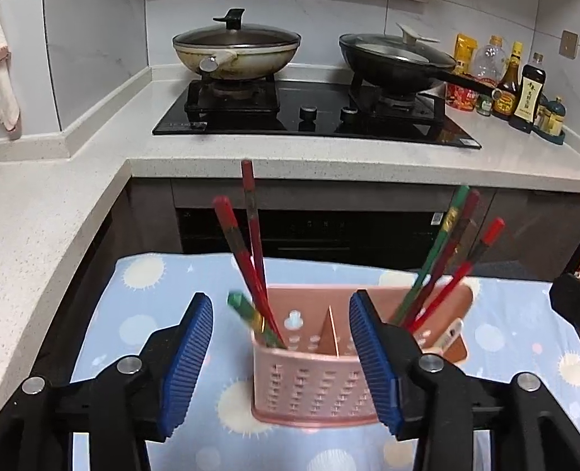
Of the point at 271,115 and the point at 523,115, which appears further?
the point at 523,115

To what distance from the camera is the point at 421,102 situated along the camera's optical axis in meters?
0.89

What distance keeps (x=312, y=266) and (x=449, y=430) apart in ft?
1.29

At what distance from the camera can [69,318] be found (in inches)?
14.73

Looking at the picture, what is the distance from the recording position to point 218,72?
2.301ft

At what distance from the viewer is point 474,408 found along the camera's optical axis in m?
0.07

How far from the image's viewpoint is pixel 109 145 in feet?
2.02

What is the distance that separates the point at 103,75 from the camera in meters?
0.69

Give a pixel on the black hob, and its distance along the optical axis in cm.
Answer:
(312, 113), 70.7 cm

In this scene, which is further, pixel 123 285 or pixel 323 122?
pixel 323 122

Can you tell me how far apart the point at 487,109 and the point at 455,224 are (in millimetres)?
989

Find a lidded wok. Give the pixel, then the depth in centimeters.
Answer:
(236, 50), 64.4 centimeters

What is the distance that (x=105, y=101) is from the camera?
27.41 inches

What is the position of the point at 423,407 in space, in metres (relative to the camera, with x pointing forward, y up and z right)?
(0.067, -0.040, 0.030)

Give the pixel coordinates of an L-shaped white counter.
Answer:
(15,237)

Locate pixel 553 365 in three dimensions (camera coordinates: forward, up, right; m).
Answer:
(0.348, -0.190, 0.367)

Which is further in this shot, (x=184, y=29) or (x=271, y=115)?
(x=184, y=29)

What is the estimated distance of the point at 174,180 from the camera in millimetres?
629

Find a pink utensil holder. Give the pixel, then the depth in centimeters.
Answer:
(323, 382), 24.4 centimeters

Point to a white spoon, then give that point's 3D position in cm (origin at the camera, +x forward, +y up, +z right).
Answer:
(445, 337), at (28.7, -9.7, 14.4)

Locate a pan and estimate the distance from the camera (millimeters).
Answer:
[395, 62], 693 millimeters

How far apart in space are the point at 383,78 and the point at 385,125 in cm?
12.7

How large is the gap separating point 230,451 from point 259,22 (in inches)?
43.28
